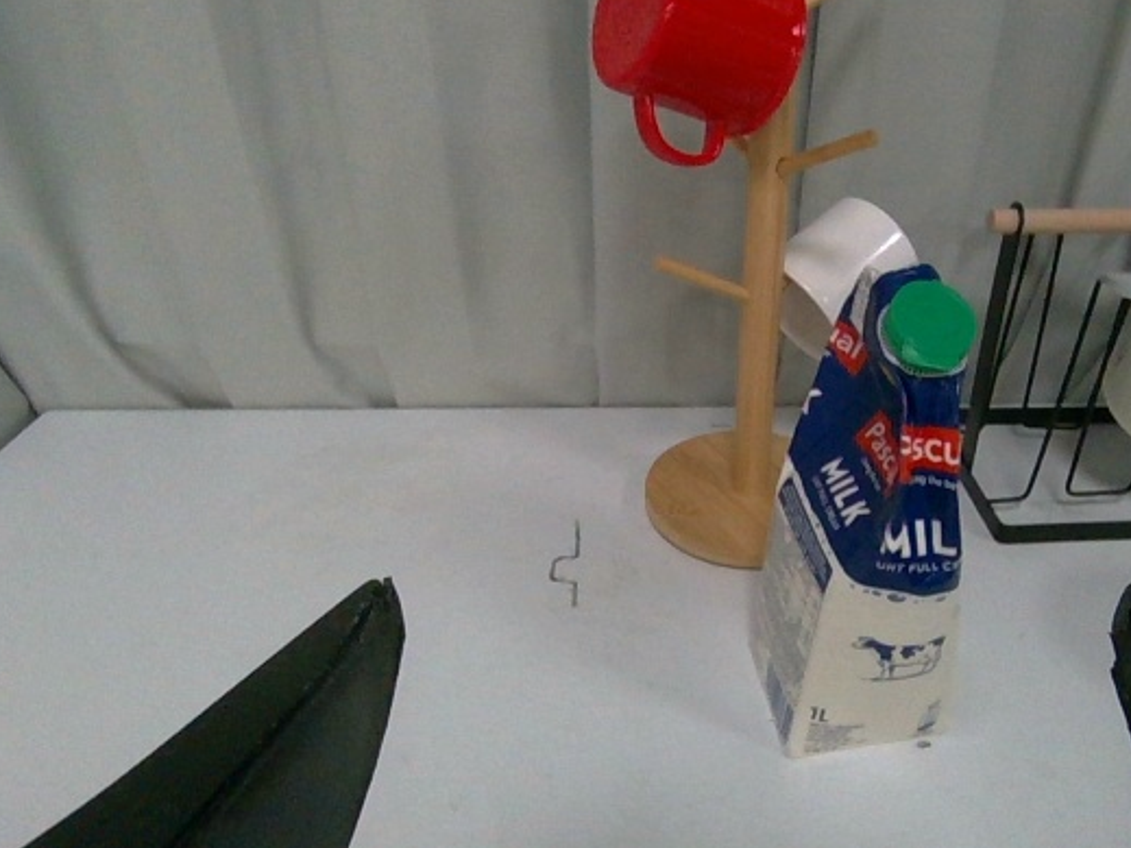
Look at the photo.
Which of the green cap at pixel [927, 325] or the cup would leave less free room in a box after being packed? the cup
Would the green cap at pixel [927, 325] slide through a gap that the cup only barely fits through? yes
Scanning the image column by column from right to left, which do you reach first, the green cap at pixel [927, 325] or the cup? the green cap
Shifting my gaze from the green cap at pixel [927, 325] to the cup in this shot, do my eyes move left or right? left
